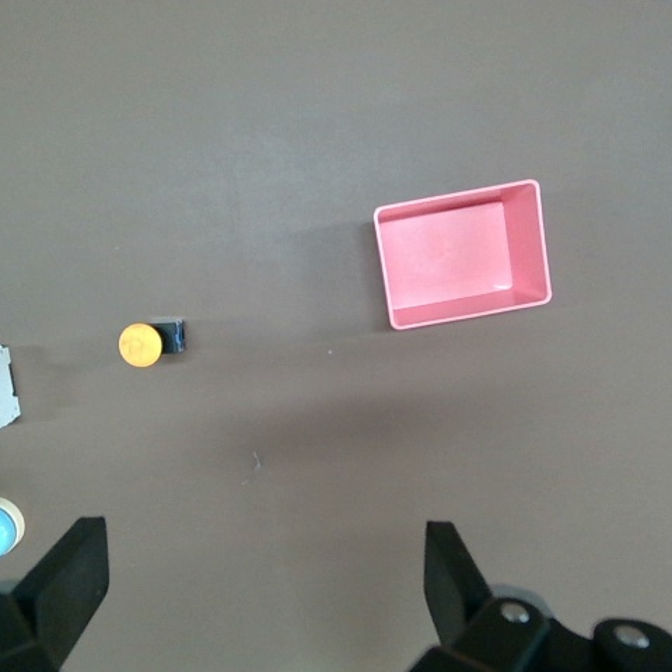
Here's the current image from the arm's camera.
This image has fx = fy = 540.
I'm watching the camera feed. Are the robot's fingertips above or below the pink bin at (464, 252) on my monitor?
Below.
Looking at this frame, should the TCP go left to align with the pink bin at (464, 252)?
No.
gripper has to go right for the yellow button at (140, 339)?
No.
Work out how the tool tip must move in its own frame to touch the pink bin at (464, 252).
Right by 0.17 meters, up by 0.10 meters and forward by 0.39 meters.
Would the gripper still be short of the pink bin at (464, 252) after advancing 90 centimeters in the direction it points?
No.
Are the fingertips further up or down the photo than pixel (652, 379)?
Down.
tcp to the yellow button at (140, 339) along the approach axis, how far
Approximately 0.32 meters.
